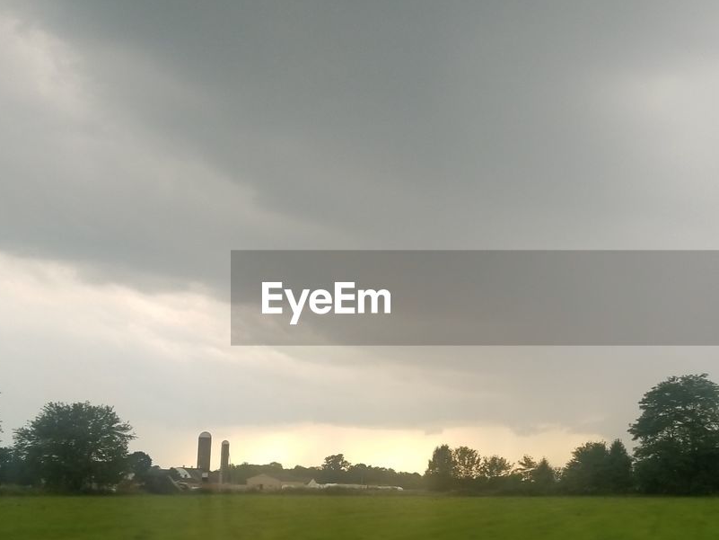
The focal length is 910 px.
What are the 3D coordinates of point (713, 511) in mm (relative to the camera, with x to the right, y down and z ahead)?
(13768, 9430, 34535)

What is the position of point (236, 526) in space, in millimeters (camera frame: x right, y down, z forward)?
(-3221, 6776, 23905)

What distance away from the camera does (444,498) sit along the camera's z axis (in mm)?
57902

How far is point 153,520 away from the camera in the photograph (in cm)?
2681

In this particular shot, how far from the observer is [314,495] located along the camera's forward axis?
2348 inches

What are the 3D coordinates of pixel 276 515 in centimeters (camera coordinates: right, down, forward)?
(-268, 804, 2965)

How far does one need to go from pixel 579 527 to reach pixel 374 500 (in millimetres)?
26522

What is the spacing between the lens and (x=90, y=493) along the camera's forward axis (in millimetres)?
70386

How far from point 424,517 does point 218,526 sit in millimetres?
7250

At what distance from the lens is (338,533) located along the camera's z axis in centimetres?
2181

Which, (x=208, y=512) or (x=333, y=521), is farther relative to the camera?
(x=208, y=512)

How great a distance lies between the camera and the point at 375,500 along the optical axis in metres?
49.1

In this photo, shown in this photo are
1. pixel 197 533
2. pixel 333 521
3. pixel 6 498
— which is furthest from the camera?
pixel 6 498

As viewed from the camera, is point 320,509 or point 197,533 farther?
point 320,509

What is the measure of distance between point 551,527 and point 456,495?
5116 cm

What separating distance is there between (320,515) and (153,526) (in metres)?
7.16

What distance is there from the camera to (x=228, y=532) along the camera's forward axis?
22162 millimetres

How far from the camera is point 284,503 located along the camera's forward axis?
40558 millimetres

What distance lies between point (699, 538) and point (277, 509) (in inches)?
687

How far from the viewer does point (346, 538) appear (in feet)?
66.5

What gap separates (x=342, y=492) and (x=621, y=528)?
53.6 m

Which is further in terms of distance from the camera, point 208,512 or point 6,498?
point 6,498

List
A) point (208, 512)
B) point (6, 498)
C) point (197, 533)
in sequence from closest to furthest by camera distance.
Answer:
point (197, 533), point (208, 512), point (6, 498)
